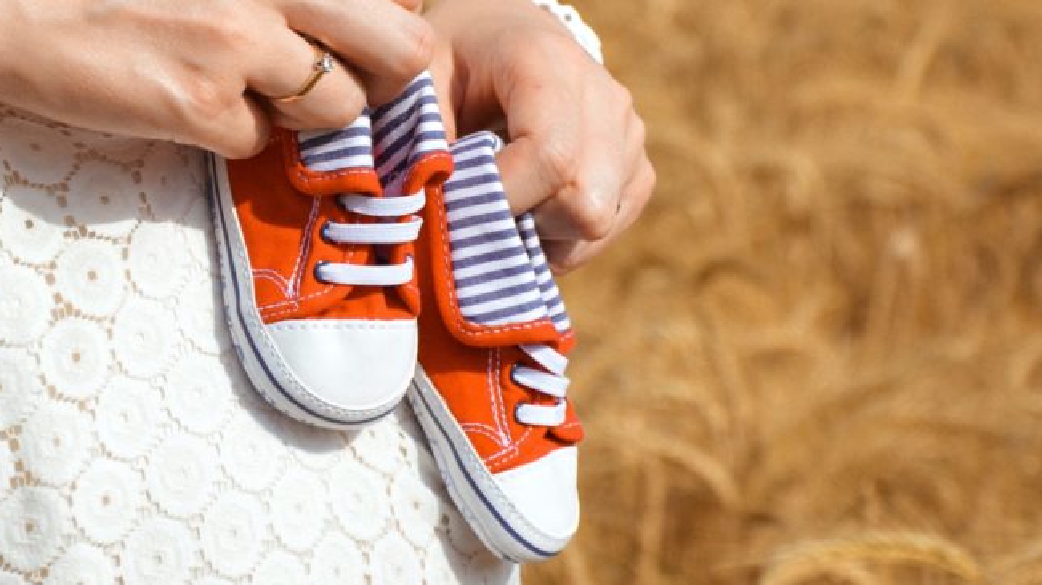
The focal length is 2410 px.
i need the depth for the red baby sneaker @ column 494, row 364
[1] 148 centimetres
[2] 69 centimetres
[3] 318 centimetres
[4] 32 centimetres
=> 2
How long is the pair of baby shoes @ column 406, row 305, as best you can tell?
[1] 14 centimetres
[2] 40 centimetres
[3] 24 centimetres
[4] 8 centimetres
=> 1
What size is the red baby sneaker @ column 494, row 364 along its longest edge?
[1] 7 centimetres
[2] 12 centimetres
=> 2
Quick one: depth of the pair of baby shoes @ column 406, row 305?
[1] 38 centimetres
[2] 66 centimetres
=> 2
